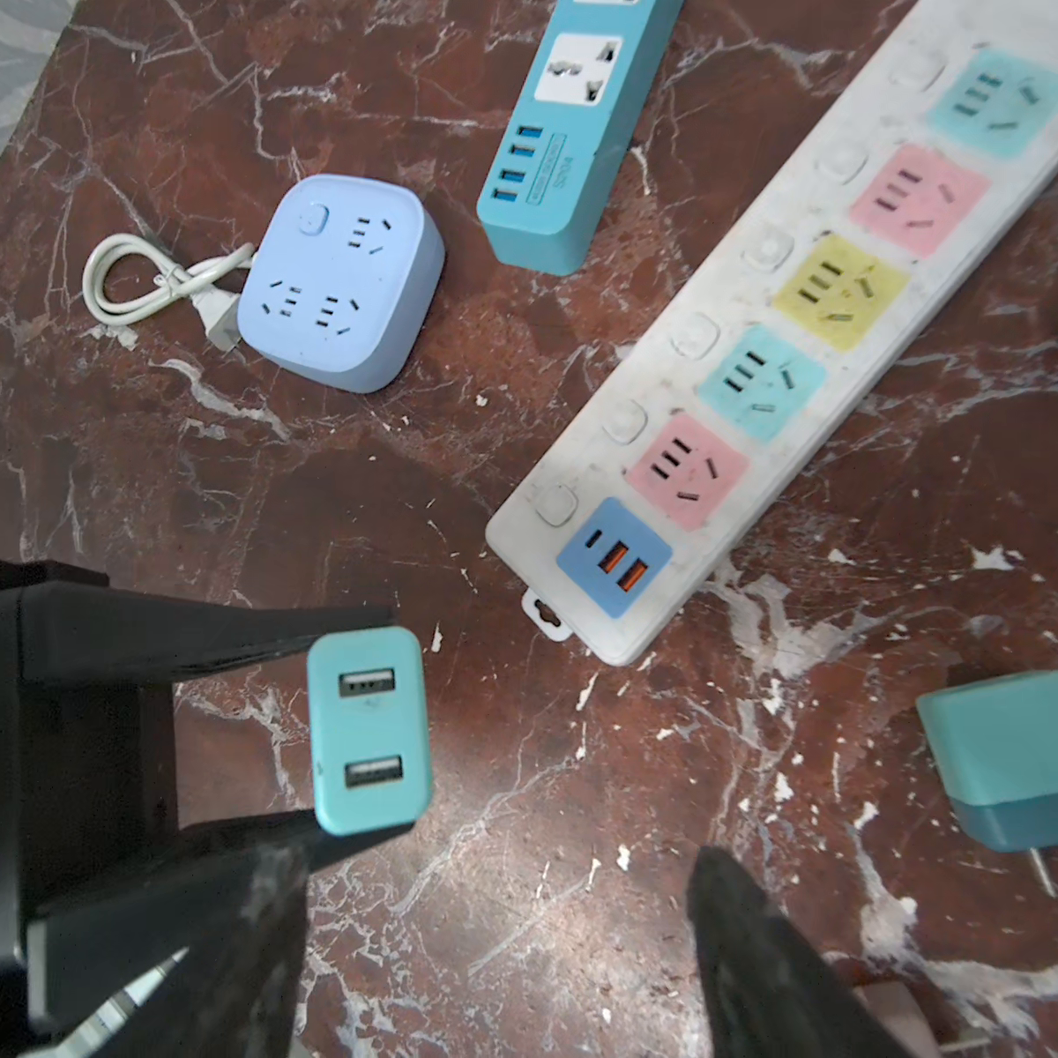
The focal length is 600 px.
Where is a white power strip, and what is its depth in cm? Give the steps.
Location: (992, 82)
Endpoints: (746, 212), (903, 347)
Apparent span = sqrt((903 - 746)^2 + (347 - 212)^2) = 207 px
True span: about 7.9 cm
Depth = focal length * true span / apparent span = 600 * 7.9 / 207 = 22.9 cm
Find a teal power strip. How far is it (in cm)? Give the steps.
Location: (562, 148)
Endpoints: (518, 102), (628, 145)
Apparent span = sqrt((628 - 518)^2 + (145 - 102)^2) = 118 px
True span: about 5.7 cm
Depth = focal length * true span / apparent span = 600 * 5.7 / 118 = 29.0 cm
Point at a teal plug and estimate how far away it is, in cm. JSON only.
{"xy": [1033, 780], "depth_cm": 18.7}
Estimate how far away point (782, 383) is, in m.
0.228
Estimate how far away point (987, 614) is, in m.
0.220
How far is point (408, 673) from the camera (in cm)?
13.7
